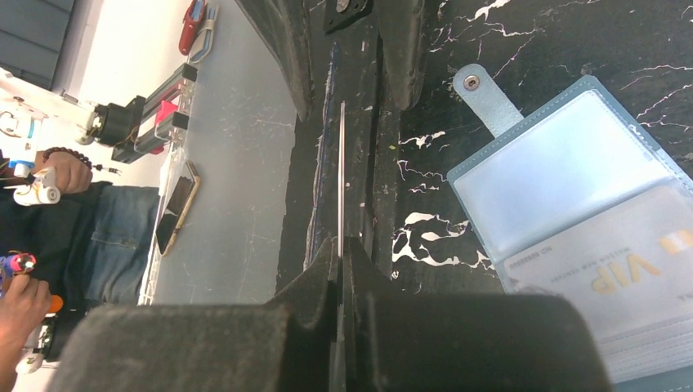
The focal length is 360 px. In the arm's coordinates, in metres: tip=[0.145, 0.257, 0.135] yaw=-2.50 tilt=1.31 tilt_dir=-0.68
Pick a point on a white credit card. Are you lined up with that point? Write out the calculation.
White credit card: at (614, 265)
Going straight down, the gripper lands at: (471, 272)
Error right in the image ≈ 0.081 m
Error up in the image ≈ -0.007 m
Image right, in the arm's axes = (cos(yaw), sin(yaw)) = (cos(-2.50), sin(-2.50)) = (-0.801, -0.598)
Image up, in the arm's axes = (-sin(yaw), cos(yaw)) = (0.598, -0.801)
Move = error right * image right + error up * image up = 0.081 * (-0.801, -0.598) + (-0.007) * (0.598, -0.801) = (-0.069, -0.043) m
Goal = tip + move = (0.145, 0.257) + (-0.069, -0.043) = (0.076, 0.214) m
Distance to move = sqrt((-0.069)^2 + (-0.043)^2) = 0.081 m
Lined up (within 0.02 m)? 0.081 >= 0.02, so no
